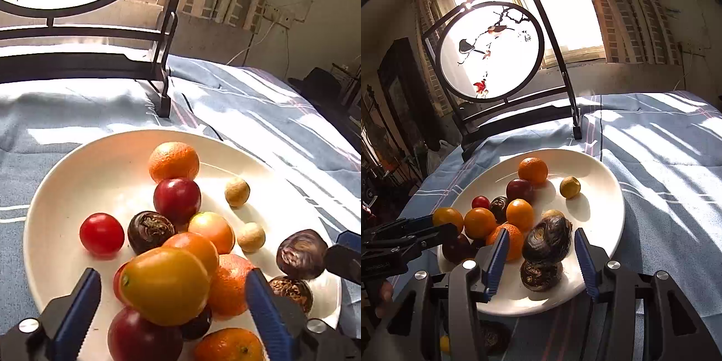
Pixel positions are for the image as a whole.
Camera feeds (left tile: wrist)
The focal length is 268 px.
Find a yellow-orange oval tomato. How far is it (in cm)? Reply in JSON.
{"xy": [165, 286], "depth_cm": 11.6}
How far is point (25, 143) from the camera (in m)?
0.262
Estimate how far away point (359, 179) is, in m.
0.408
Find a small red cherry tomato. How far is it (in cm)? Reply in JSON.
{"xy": [102, 234], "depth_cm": 17.6}
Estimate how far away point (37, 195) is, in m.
0.174
